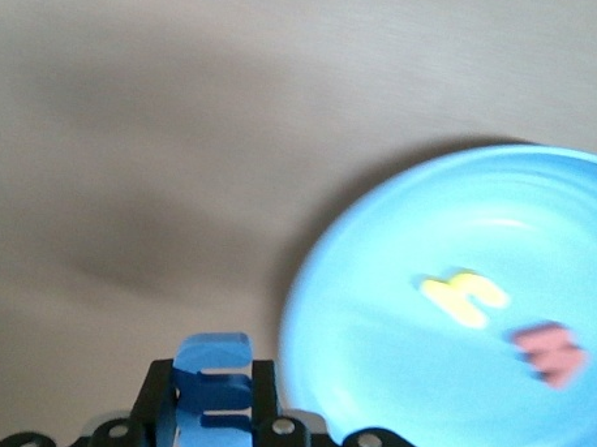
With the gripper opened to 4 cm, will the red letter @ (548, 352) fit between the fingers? Yes.
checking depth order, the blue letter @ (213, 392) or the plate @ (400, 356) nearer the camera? blue letter
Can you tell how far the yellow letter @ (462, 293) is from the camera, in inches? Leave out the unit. 9.6
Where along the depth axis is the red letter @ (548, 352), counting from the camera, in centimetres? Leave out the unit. 24.5
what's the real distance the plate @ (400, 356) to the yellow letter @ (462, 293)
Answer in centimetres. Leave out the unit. 4.5
